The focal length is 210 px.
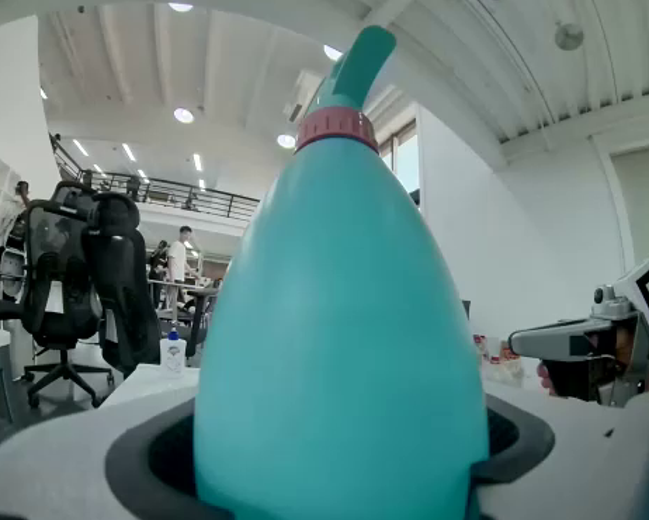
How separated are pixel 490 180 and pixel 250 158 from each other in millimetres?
6361

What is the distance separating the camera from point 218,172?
19.613 ft

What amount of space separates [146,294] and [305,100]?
506.2 centimetres

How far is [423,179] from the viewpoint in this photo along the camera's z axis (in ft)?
9.80

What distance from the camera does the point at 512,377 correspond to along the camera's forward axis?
1109mm

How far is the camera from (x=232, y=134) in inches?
232.33

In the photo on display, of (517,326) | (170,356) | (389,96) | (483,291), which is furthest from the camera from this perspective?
(389,96)

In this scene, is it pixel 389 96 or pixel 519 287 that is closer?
pixel 519 287

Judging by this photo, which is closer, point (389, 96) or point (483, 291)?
point (483, 291)

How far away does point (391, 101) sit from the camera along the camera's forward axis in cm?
375.5

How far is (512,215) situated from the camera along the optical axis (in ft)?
5.83

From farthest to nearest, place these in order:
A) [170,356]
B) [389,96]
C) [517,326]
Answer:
[389,96]
[517,326]
[170,356]

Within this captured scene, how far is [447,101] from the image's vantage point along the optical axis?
1332 mm

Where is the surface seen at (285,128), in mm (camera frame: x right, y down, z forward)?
(-1185, -3919, 5855)

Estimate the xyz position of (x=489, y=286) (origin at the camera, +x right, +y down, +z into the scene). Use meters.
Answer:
(1.816, 0.259, 1.939)

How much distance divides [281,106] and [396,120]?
3.11m

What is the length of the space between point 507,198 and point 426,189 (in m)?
1.25

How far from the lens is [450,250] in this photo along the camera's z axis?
2461 millimetres

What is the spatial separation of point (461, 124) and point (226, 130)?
6628 mm

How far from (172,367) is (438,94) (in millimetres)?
2212

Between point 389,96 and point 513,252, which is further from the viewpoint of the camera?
point 389,96

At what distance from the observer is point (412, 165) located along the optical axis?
3737 millimetres

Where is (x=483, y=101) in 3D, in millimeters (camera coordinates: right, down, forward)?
(1439, -1528, 1437)
